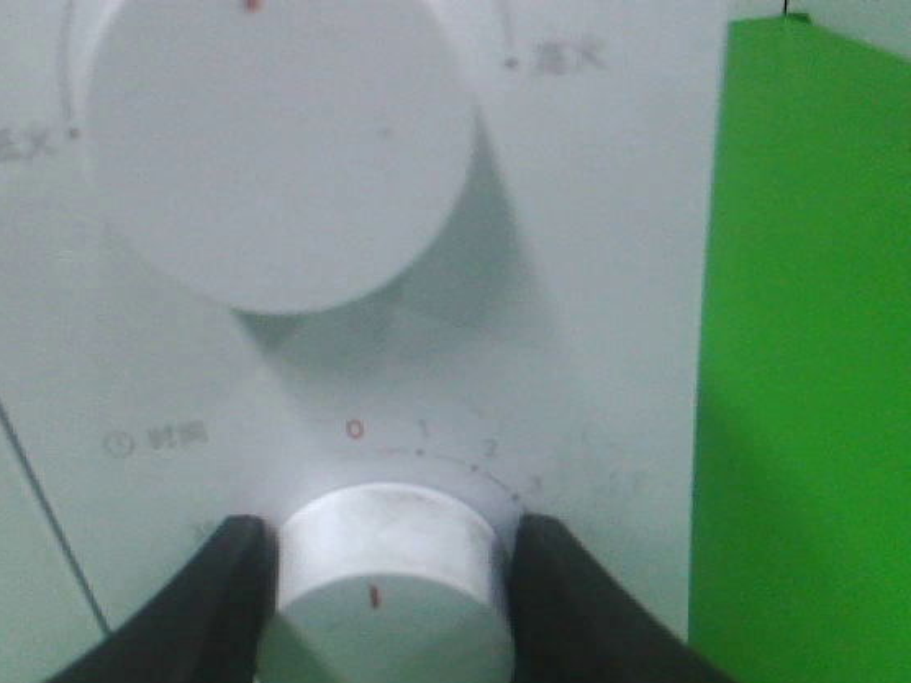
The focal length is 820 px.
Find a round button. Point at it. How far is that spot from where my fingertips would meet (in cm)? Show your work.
Where the fingertips would meet: pixel (388, 575), depth ≈ 12.0 cm
Round button: pixel (279, 148), depth ≈ 7.6 cm
Ahead = object depth - fingertip depth = 7.6 - 12.0 = -4.4 cm
Right of the fingertips ≈ -1.0 cm
Down from the fingertips ≈ -5.1 cm
Total distance = √(ahead² + right² + down²) = √((-4.4)² + (-1.0)² + (-5.1)²) = 6.8 cm
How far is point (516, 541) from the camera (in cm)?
11.6
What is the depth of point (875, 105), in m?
0.579
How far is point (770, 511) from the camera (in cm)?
26.7
